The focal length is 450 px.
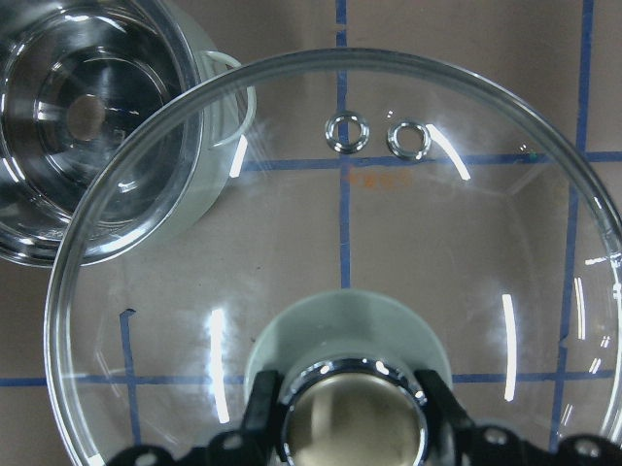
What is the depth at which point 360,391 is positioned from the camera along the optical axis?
4.86 inches

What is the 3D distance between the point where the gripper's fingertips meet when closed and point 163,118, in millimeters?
128

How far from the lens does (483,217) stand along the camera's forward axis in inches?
17.97

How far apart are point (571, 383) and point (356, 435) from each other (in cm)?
46.4

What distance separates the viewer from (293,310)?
0.151 metres

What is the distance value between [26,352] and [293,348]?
19.42 inches

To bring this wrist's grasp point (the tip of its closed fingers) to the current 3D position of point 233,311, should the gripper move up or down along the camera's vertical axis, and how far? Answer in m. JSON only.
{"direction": "down", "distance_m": 0.027}

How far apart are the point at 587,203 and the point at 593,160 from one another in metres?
0.323

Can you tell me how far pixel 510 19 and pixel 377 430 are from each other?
1.437 feet

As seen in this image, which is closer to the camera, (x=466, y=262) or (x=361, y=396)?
(x=361, y=396)

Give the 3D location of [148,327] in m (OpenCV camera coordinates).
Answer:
(-0.181, 0.104, 0.497)

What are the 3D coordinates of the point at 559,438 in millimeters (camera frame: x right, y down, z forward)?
(264, 220, 482)

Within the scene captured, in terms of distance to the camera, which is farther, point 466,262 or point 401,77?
point 466,262

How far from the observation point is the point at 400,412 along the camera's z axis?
4.83 inches

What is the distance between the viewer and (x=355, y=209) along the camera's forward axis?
46.8 cm

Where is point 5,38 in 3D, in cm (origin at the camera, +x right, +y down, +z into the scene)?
(-26.6, -16.9, 38.7)

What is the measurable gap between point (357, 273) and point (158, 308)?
0.219m

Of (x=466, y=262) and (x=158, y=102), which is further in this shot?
(x=466, y=262)

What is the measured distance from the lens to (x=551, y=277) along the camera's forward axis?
1.523 ft

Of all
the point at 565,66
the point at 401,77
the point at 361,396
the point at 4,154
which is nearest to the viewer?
the point at 361,396

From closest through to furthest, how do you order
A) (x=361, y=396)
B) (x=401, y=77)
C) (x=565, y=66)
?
(x=361, y=396) < (x=401, y=77) < (x=565, y=66)

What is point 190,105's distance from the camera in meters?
0.183

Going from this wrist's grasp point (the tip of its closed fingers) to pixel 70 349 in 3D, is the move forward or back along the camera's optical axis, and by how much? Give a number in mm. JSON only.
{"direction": "forward", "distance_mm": 30}

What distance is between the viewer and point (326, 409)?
0.404ft

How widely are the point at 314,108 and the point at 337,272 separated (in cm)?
17.1

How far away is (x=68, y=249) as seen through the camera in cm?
18.3

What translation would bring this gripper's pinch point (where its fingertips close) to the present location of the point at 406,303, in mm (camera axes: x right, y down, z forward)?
(88, 17, 322)
